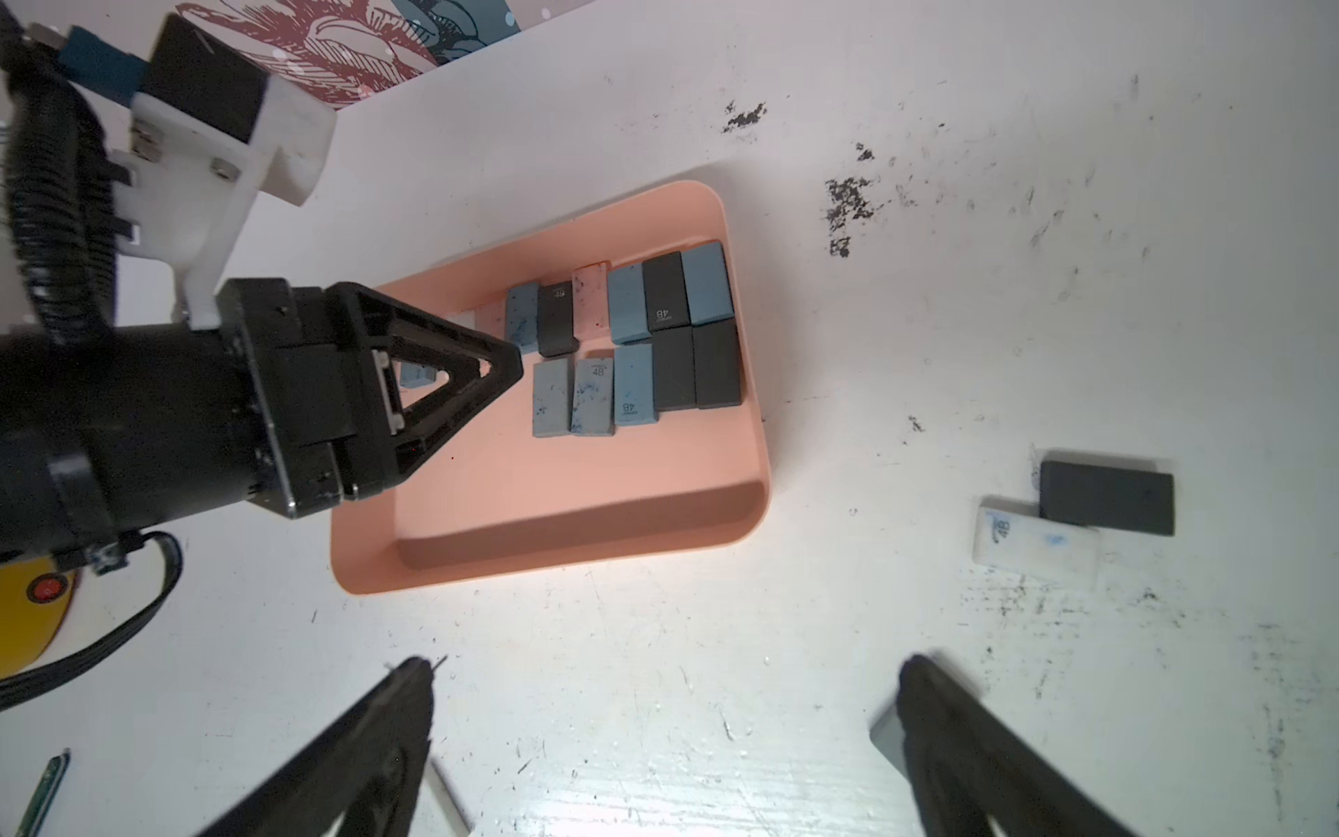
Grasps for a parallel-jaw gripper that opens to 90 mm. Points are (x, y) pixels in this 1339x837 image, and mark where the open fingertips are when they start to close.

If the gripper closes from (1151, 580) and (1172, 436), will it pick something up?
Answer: Yes

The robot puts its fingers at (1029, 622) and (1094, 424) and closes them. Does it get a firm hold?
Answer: Yes

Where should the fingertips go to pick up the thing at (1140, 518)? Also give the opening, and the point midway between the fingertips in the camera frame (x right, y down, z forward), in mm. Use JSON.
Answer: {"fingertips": [[1061, 613], [1066, 438]], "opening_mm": 73, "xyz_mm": [182, 46, 213]}

